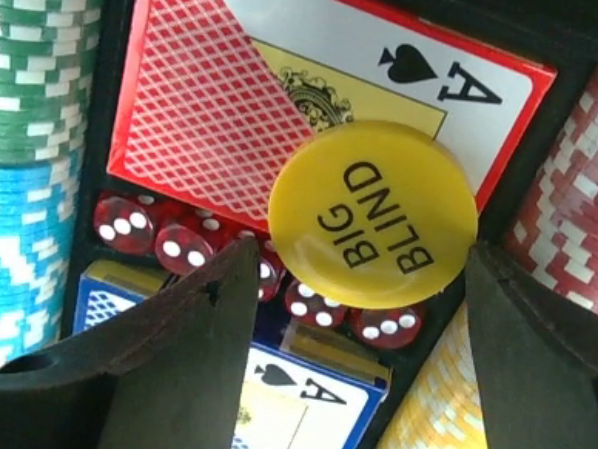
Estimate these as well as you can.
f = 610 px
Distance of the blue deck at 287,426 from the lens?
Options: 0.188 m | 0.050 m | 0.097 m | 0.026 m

0.188 m

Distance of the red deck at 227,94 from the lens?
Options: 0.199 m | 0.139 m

0.139 m

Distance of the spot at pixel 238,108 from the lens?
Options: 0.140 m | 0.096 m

0.140 m

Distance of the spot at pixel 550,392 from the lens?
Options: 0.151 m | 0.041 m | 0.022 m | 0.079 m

0.079 m

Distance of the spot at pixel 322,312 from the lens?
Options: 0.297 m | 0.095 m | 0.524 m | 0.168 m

0.168 m

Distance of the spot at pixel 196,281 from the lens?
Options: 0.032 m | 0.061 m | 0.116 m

0.116 m

